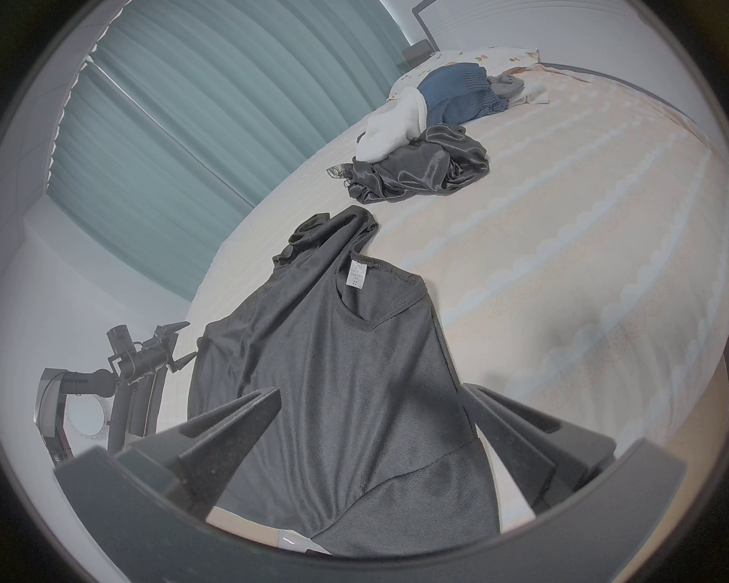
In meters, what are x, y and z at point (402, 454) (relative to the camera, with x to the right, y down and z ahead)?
(0.028, 0.115, 0.113)

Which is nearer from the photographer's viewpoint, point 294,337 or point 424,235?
point 424,235

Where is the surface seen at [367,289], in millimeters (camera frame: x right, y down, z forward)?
(4, -3, 221)

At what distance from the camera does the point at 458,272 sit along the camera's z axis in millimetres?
169

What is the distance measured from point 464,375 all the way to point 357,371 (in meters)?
0.09

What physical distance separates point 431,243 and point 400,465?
203 mm

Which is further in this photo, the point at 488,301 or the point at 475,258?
the point at 475,258

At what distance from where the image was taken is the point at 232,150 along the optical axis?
107.8 centimetres

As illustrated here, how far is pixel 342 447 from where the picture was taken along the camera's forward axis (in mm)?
137

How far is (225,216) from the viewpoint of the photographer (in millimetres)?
1437

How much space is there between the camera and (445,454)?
9.9cm

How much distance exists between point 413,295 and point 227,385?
35.0 centimetres

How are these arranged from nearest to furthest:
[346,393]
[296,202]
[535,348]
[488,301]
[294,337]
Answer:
[535,348]
[488,301]
[346,393]
[294,337]
[296,202]

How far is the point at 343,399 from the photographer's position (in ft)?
0.53

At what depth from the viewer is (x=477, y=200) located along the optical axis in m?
0.19

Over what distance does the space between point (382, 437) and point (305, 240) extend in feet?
0.88

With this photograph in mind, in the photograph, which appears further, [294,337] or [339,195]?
[339,195]

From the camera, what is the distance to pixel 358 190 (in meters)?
0.32

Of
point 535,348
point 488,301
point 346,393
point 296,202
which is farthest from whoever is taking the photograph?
point 296,202

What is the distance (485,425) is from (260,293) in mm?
392

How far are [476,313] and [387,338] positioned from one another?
7.6 cm

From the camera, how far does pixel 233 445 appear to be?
50 millimetres

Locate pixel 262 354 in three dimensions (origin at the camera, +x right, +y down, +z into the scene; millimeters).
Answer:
(-150, 93, 262)
